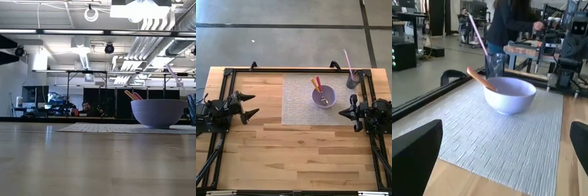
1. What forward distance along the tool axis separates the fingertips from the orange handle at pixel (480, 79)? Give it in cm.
40.4 centimetres.
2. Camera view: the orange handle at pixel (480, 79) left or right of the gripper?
Left.
